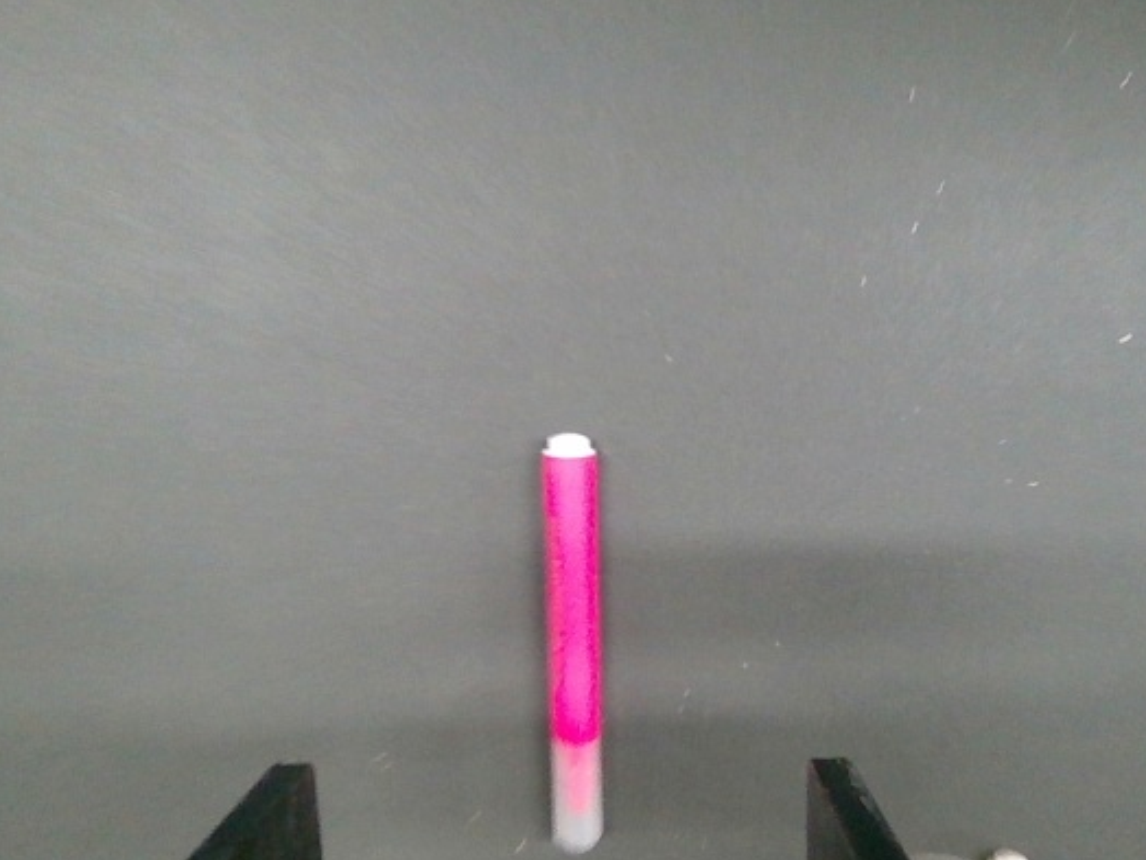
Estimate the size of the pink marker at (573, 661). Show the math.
Physical size ≈ 14.1 cm
Opposite edges: (569, 434), (577, 852)
Apparent size = √((577 − 569)² + (852 − 434)²) = 418 px
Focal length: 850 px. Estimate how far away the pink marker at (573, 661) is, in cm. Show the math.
Depth = focal length × physical size ÷ apparent size = 850 × 14.1 ÷ 418 = 28.7 cm
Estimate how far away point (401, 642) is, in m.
0.274
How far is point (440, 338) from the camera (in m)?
0.263
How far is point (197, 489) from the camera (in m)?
0.260
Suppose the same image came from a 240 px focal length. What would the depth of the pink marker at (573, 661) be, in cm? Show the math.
Depth = focal length × physical size ÷ apparent size = 240 × 14.1 ÷ 418 = 8.1 cm
